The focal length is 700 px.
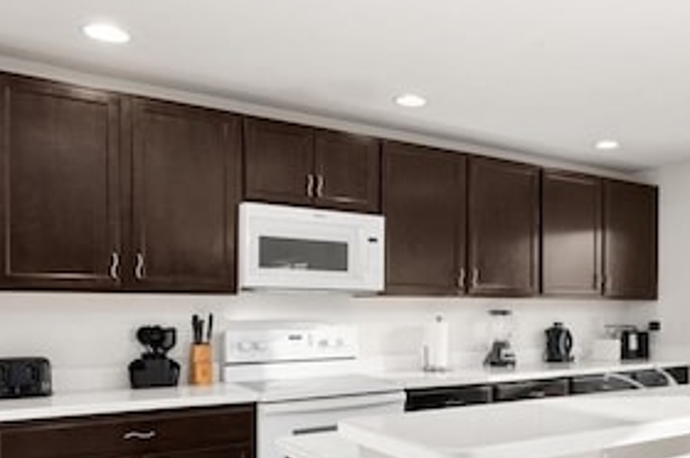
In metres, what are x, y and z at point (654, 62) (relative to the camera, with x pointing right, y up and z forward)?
(1.38, 0.75, 3.04)

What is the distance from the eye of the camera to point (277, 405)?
3.36 metres

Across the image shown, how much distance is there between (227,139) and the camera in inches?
151

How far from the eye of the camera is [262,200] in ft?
12.7

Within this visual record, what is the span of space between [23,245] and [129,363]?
757mm

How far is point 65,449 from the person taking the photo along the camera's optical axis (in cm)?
303

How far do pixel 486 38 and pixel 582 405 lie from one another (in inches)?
68.6

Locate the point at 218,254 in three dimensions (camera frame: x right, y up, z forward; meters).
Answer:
(-0.59, -0.15, 3.74)

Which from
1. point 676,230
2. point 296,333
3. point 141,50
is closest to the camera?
point 141,50

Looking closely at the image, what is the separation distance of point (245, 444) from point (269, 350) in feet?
2.41

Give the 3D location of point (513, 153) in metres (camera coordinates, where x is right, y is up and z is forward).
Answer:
(1.22, 0.53, 4.98)

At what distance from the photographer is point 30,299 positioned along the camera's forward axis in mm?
3642

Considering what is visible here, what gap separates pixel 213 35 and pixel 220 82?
24.9 inches

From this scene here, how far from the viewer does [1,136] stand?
3389mm

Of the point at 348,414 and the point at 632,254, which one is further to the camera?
the point at 632,254

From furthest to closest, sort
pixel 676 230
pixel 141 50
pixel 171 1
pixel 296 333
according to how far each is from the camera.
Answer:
1. pixel 676 230
2. pixel 296 333
3. pixel 141 50
4. pixel 171 1

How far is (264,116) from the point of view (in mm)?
4048

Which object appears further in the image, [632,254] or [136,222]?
[632,254]

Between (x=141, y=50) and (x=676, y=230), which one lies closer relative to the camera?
(x=141, y=50)

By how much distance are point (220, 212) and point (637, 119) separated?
7.71 ft

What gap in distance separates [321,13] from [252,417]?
5.83 ft

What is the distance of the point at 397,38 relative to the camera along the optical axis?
9.92 feet

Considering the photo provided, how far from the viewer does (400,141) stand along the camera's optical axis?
14.1 ft
